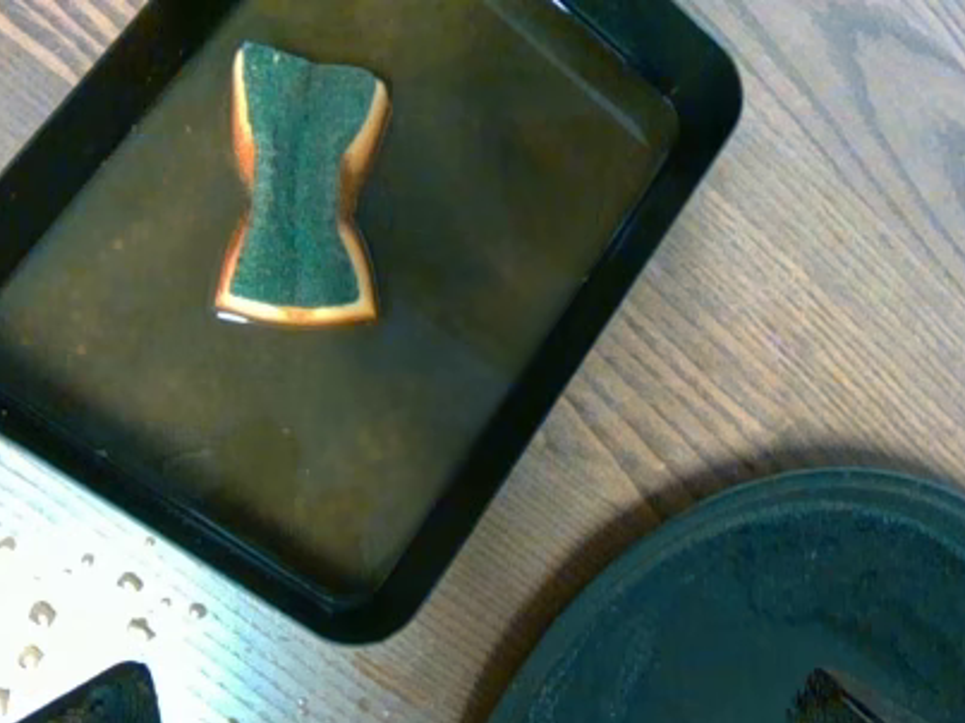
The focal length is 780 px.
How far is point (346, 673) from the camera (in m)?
0.300
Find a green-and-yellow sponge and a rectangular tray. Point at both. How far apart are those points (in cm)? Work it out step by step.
Green-and-yellow sponge: at (307, 106), depth ≈ 27.0 cm
Rectangular tray: at (307, 451), depth ≈ 29.4 cm
Offset across the image ≈ 12.1 cm
Depth offset = 29.4 - 27.0 = 2.4 cm
Total distance = √(offset across the image² + depth offset²) = √(12.1² + 2.4²) = 12.3 cm
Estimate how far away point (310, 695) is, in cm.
29.6
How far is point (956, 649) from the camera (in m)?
0.377
